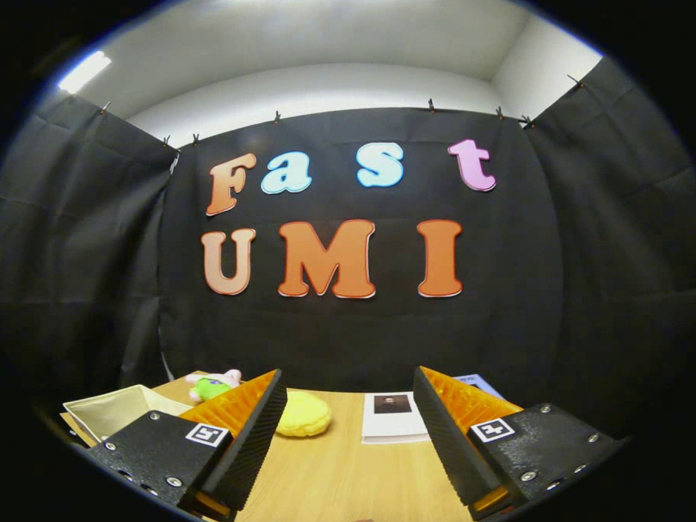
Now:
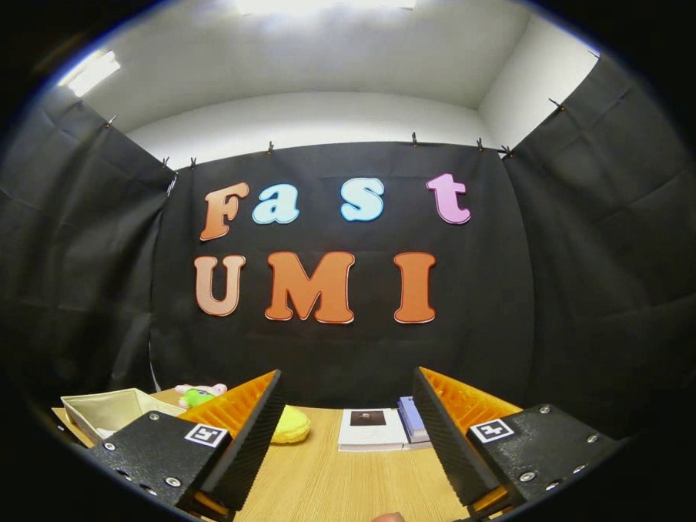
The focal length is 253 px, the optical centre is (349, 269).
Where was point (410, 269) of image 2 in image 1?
[435, 238]
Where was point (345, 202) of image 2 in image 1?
[361, 168]
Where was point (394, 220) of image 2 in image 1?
[415, 186]
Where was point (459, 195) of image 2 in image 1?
[482, 161]
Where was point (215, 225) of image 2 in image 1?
[222, 199]
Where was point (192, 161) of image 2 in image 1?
[195, 137]
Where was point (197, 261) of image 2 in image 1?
[204, 237]
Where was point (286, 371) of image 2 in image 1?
[303, 351]
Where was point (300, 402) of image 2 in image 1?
[320, 385]
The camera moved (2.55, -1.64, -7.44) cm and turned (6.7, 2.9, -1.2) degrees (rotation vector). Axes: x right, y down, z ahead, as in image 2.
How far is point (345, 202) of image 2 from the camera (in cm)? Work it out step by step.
Same point in image 1: (361, 168)
Lens distortion: too large to triangulate
Depth ~ 102.0 cm
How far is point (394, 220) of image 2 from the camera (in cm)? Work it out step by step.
Same point in image 1: (415, 186)
Lens distortion: too large to triangulate
Depth ~ 97.1 cm
